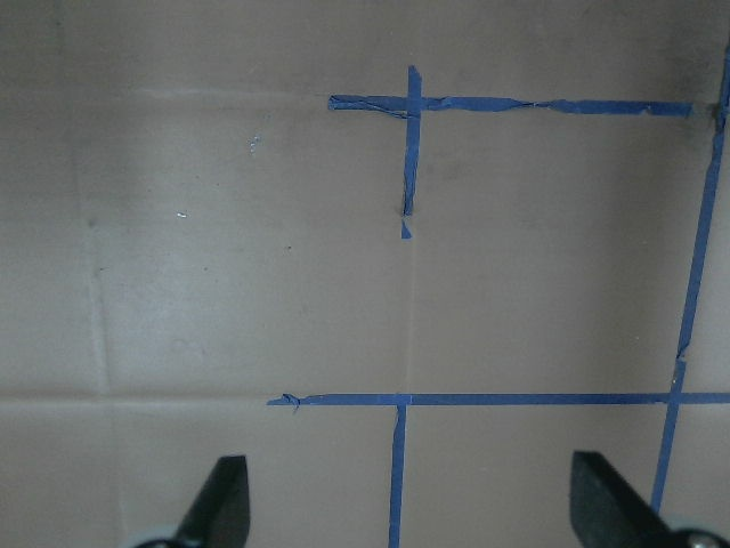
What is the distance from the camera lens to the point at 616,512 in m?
0.119

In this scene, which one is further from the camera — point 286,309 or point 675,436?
point 675,436

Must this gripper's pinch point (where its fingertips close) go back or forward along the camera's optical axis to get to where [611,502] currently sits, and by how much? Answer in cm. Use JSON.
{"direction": "back", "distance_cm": 3.9}

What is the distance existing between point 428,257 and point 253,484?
251mm

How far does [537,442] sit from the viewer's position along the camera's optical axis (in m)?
0.468

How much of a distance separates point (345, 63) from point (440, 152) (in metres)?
0.096

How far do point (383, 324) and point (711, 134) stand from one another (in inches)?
11.65

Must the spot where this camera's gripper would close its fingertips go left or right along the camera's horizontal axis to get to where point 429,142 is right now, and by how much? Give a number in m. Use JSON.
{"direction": "right", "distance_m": 0.035}

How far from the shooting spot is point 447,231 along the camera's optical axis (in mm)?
420

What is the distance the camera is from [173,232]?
411 millimetres

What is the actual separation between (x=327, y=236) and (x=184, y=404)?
0.616 feet

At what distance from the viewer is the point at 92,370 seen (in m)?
0.435

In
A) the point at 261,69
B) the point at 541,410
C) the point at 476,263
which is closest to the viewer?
the point at 261,69

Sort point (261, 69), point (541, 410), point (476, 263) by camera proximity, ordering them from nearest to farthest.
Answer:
point (261, 69) → point (476, 263) → point (541, 410)

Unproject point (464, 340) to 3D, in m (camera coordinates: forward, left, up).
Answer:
(0.442, -0.081, -0.056)

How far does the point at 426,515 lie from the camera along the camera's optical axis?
482mm

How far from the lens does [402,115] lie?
15.61 inches

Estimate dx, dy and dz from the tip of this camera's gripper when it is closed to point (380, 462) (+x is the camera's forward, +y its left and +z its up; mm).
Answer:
(307, 0, -108)

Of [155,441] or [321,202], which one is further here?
[155,441]

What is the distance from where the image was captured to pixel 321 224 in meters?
0.414

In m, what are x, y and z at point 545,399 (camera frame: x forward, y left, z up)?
(0.458, -0.154, -0.108)

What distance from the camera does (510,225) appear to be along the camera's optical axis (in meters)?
0.421

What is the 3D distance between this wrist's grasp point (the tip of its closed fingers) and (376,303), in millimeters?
274

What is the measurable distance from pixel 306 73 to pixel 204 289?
18.3cm

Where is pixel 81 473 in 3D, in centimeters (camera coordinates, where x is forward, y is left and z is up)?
(45.7, 24.7, -17.2)

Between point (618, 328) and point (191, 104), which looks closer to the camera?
point (191, 104)

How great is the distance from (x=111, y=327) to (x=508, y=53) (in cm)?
37.3
